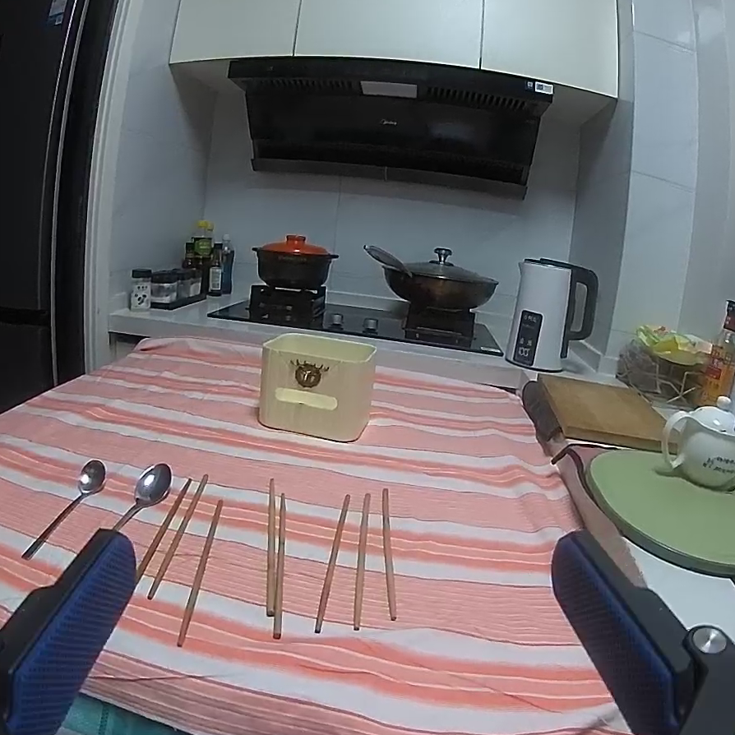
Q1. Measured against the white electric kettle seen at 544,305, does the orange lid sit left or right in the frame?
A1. left

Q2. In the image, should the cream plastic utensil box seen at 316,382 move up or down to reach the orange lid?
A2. up

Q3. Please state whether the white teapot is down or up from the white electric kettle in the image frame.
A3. down

